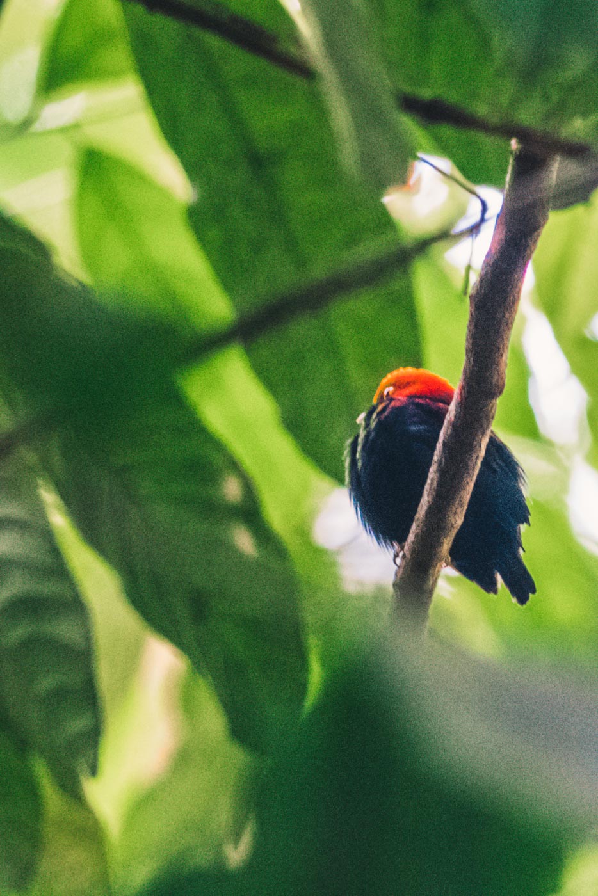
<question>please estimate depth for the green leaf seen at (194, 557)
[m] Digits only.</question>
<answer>0.437</answer>
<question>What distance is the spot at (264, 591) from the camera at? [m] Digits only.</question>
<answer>0.424</answer>
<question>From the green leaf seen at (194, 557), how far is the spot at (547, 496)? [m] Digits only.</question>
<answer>0.123</answer>
